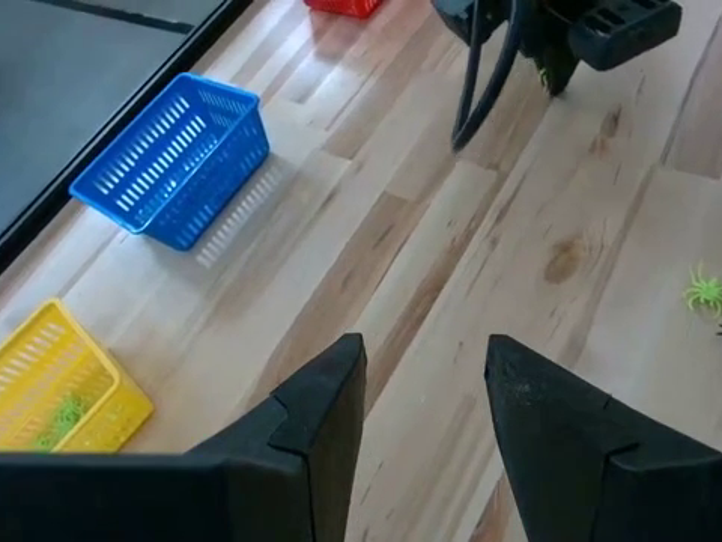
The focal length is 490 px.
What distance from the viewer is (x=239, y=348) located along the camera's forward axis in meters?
0.367

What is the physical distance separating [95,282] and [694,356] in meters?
0.469

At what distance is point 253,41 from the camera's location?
1.870 feet

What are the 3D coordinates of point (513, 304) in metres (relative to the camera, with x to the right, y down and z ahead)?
(0.101, 0.022, 0.317)

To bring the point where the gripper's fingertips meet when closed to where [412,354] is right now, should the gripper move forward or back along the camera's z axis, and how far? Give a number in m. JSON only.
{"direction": "forward", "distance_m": 0.214}

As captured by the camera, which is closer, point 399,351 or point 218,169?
point 399,351

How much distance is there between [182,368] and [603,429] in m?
0.358

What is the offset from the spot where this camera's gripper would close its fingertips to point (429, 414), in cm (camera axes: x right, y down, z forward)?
(2.7, 6.9, 19.1)

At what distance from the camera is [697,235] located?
0.301 metres

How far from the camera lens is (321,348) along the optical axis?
13.62 inches

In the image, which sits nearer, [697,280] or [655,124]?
[697,280]

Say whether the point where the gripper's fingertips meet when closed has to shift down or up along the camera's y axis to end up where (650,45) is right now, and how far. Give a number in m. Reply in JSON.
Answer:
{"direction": "up", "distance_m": 0.151}

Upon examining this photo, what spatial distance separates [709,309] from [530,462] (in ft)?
0.876

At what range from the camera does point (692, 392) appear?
25.9 centimetres

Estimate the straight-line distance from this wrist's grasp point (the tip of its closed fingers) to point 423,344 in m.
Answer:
0.219

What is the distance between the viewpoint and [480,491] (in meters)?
0.270

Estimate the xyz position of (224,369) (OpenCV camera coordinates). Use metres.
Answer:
(-0.099, 0.072, 0.362)

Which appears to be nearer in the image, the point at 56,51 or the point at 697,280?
the point at 697,280

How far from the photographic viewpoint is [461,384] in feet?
0.993

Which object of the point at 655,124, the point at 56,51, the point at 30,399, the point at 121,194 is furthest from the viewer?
the point at 56,51

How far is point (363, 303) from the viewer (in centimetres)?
35.3

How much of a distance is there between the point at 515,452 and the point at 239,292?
13.04 inches

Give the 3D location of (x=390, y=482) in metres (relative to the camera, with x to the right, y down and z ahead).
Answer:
(0.018, 0.126, 0.287)

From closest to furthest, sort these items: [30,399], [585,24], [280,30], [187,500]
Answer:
1. [187,500]
2. [585,24]
3. [30,399]
4. [280,30]

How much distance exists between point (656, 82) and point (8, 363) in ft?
1.760

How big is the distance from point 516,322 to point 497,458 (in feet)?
0.280

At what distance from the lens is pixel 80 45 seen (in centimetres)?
268.7
